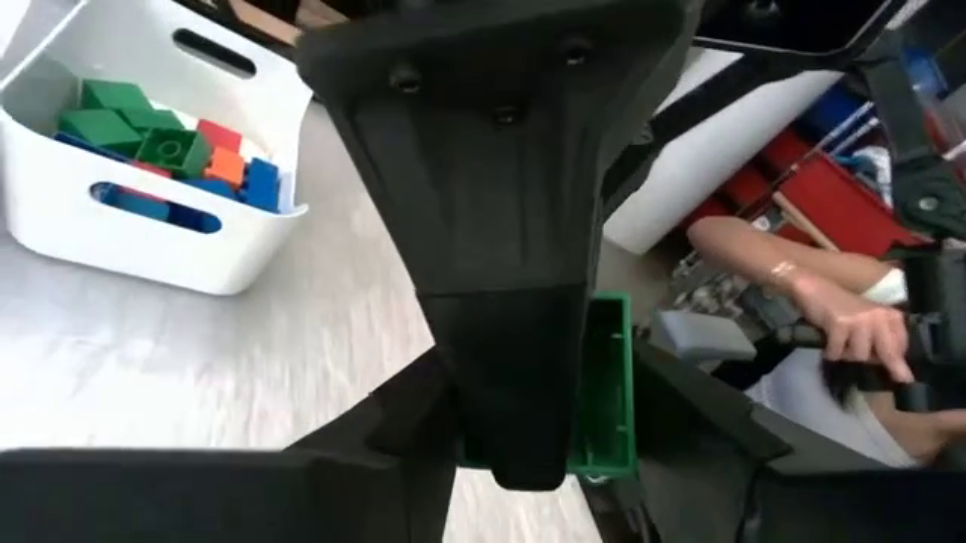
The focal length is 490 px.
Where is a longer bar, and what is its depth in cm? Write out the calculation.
Location: (606, 377)
Edges: (602, 291), (602, 481)
Size in pixels = 481 - 291 = 190 px
True size ≈ 3.5 cm
Distance from the camera = focal length · true size / size in pixels = 490 · 3.5 / 190 = 9.0 cm
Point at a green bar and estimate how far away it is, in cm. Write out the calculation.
Location: (596, 450)
Edges: (602, 293), (602, 477)
Size in pixels = 477 - 293 = 184 px
True size ≈ 3.4 cm
Distance from the camera = focal length · true size / size in pixels = 490 · 3.4 / 184 = 9.1 cm
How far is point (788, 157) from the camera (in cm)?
266.9
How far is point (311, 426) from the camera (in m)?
0.286
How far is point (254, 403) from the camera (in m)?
0.274
